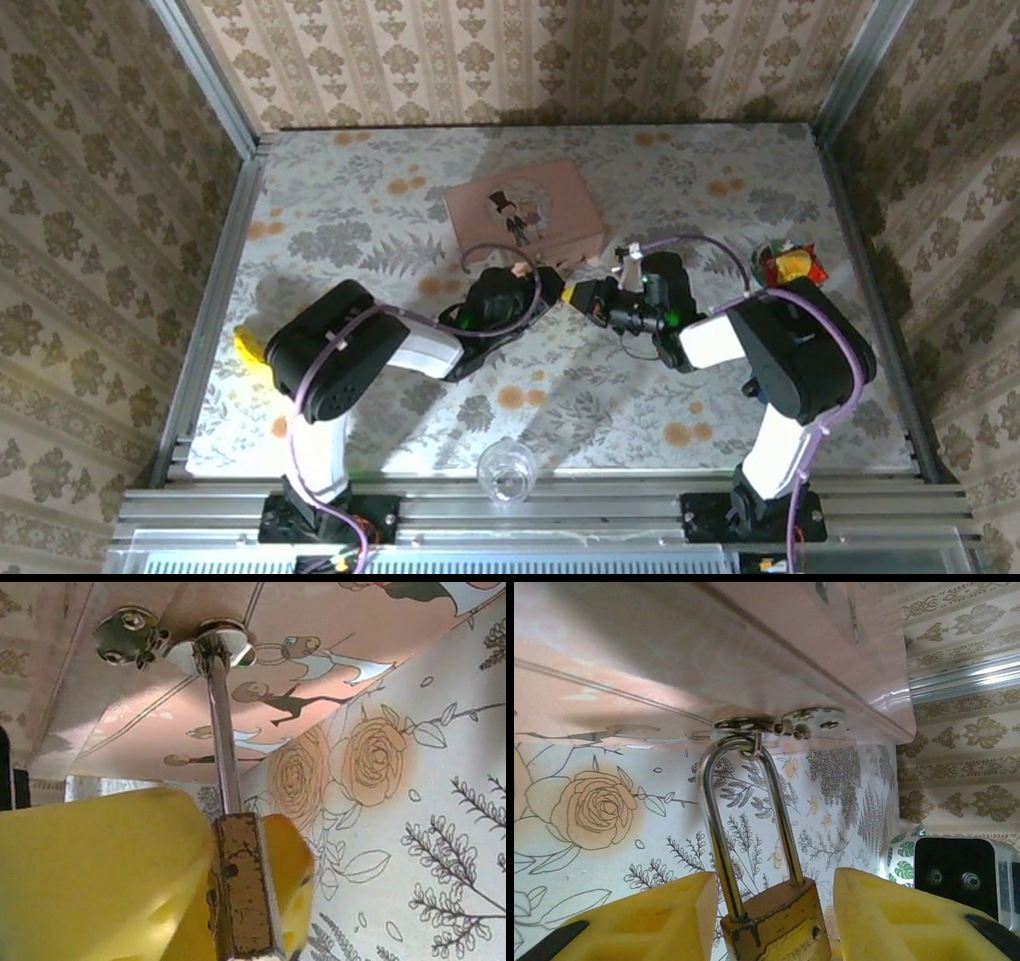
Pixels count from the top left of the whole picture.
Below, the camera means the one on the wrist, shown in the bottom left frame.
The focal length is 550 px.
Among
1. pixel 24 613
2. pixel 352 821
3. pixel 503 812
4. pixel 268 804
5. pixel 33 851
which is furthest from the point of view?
pixel 24 613

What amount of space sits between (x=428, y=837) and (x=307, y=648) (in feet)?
0.188

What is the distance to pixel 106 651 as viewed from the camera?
13.1cm

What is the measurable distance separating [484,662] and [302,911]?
0.239 feet

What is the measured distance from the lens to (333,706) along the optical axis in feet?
0.579

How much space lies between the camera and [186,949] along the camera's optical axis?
133 mm

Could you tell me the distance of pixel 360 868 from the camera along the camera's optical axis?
0.161 m

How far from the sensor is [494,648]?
0.413 feet

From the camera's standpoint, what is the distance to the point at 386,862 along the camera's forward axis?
0.494 ft

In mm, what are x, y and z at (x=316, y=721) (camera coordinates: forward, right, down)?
(186, 22, -17)

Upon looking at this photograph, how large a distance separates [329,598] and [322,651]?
0.073ft

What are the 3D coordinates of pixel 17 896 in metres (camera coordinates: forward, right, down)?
(0.078, -0.034, 0.018)

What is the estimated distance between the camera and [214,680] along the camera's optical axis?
5.02 inches

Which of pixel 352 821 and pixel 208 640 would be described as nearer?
pixel 208 640

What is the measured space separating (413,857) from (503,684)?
1.91 inches

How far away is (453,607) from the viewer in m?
0.129

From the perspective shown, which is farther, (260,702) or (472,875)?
(260,702)
